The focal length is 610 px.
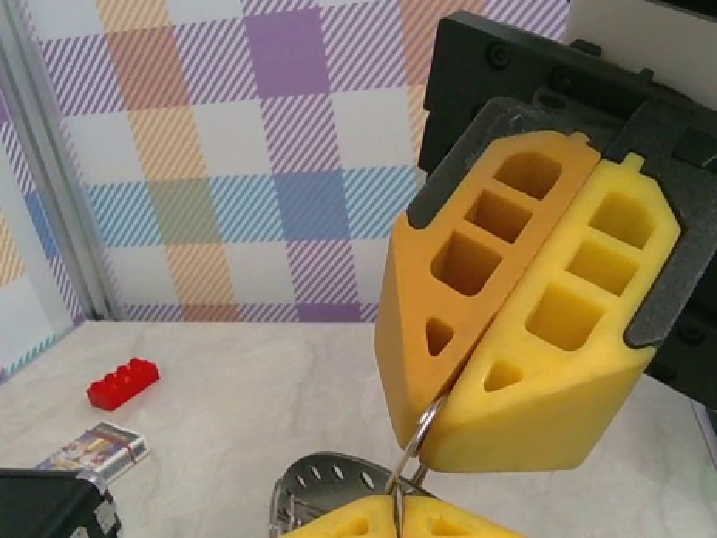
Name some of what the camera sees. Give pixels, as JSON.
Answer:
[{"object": "hoop", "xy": [414, 439]}]

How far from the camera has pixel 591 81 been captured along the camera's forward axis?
0.426 feet

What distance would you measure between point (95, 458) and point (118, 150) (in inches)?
17.10

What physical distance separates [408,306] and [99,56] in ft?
2.525

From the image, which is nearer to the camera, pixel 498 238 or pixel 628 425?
pixel 498 238

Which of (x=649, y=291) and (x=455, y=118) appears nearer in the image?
(x=649, y=291)

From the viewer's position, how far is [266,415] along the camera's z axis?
0.564 metres

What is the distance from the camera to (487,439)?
0.097 metres

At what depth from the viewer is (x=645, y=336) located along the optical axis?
9.4 cm

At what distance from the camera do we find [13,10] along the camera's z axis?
742mm

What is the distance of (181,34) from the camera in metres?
0.721

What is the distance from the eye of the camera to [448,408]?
0.305 ft

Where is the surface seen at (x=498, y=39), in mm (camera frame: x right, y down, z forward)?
(32, -52, 138)

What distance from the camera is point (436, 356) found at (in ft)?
0.318

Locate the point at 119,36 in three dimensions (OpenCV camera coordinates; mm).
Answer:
(-278, -271, 739)

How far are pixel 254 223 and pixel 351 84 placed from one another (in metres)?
0.219

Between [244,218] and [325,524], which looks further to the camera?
[244,218]

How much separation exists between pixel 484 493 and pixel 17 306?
624 millimetres
